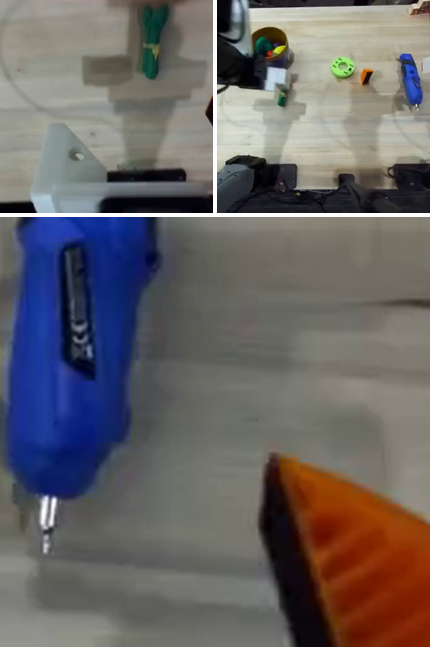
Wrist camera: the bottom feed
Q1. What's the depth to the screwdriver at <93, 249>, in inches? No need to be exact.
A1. ~13 inches.

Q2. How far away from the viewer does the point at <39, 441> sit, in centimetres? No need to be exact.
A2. ~34 centimetres.

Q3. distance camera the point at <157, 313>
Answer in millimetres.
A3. ~387 millimetres.

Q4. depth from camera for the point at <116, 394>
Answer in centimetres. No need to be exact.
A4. ~35 centimetres.

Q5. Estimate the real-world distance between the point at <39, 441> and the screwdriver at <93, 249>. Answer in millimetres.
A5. ~73 millimetres.

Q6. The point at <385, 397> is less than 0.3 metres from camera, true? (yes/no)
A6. No.

